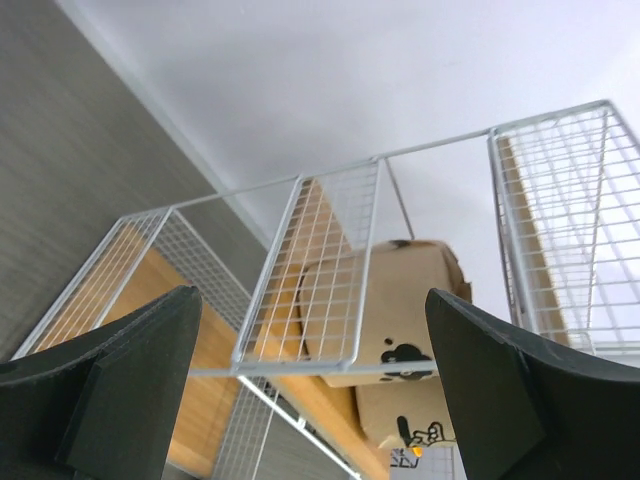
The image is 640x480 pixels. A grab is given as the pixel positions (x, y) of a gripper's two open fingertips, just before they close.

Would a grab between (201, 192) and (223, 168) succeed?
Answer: No

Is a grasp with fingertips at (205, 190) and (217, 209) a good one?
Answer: Yes

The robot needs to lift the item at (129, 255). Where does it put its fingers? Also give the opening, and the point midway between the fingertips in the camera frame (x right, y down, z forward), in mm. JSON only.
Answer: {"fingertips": [[207, 232], [216, 183]], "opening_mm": 58, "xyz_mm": [-111, -36, 401]}

